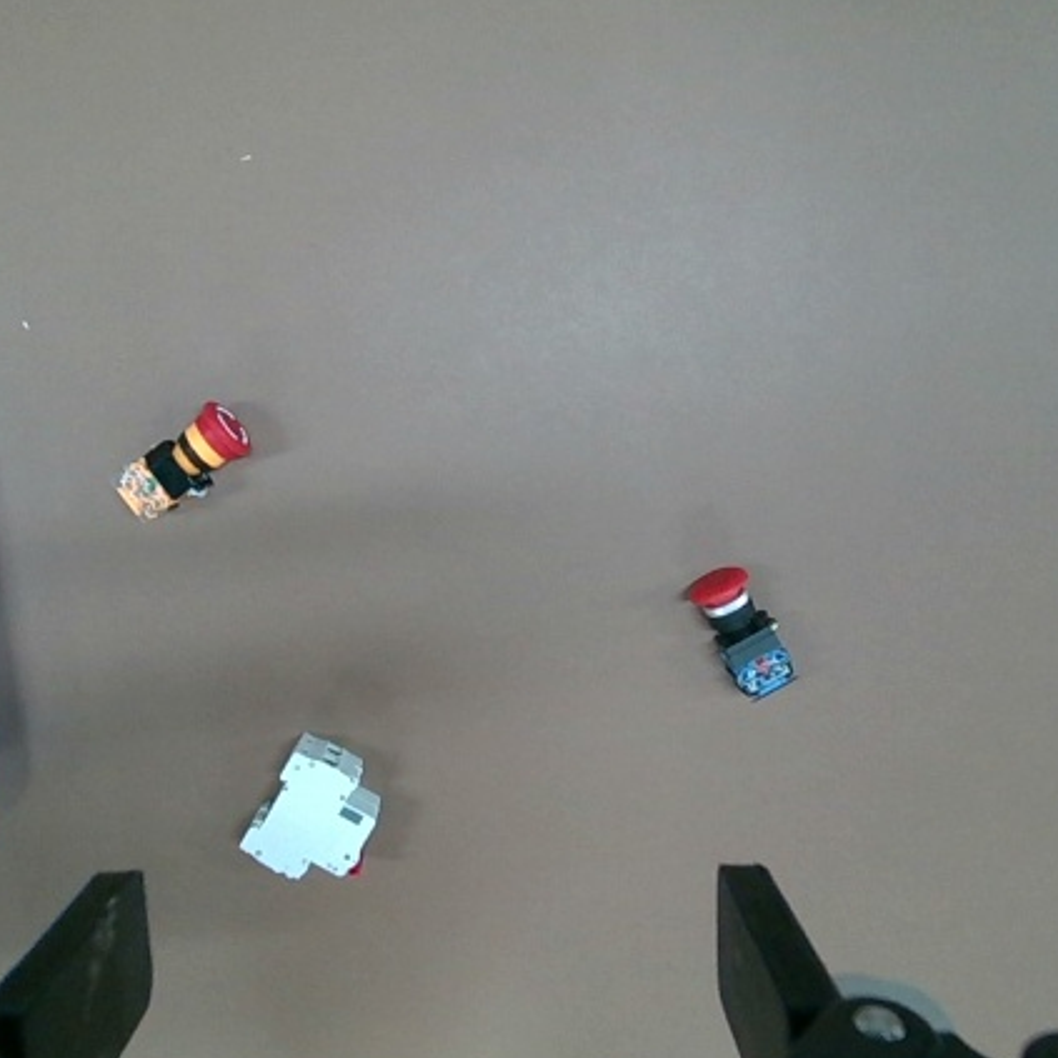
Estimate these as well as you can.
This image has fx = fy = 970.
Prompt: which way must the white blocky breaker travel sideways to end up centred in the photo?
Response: Right.

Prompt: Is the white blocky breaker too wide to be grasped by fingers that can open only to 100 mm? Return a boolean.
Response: False

